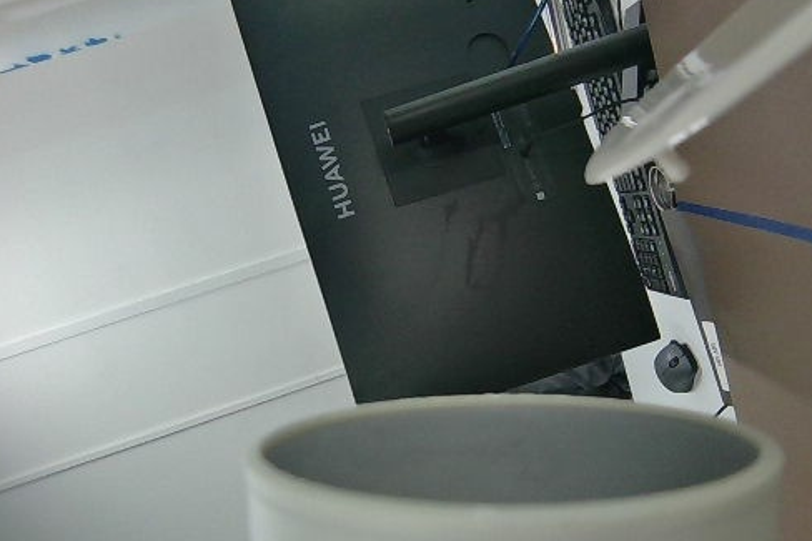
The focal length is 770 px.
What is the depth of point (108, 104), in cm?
240.5
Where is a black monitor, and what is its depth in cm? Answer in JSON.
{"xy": [476, 270], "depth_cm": 77.5}
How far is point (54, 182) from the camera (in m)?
2.418
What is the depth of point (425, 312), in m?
0.766
